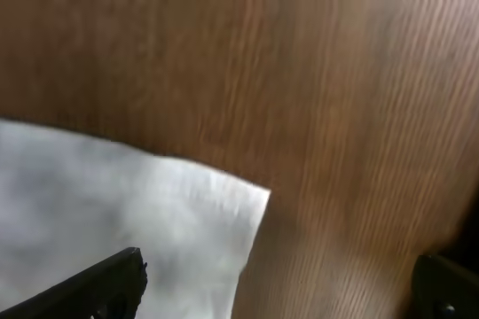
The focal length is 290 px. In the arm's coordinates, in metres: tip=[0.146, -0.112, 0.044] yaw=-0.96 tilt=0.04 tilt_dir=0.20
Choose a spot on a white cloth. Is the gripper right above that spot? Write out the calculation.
White cloth: pixel (97, 198)
Spot straight below the gripper: (277, 184)
Gap right in the picture ≈ -0.094 m
Gap up in the picture ≈ -0.007 m
Picture right, in the arm's axes = (cos(yaw), sin(yaw)) = (cos(-0.96), sin(-0.96)) = (0.574, -0.819)
Picture up, in the arm's axes = (-sin(yaw), cos(yaw)) = (0.819, 0.574)
Move = gap right × picture right + gap up × picture up = -0.094 × (0.574, -0.819) + (-0.007) × (0.819, 0.574) = (-0.060, 0.073) m
Goal = tip + move = (0.146, -0.112) + (-0.060, 0.073) = (0.086, -0.039) m
Length of the move = √((-0.060)² + 0.073²) = 0.094 m
Lined up (within 0.02 m)? 0.094 ≥ 0.02, so no
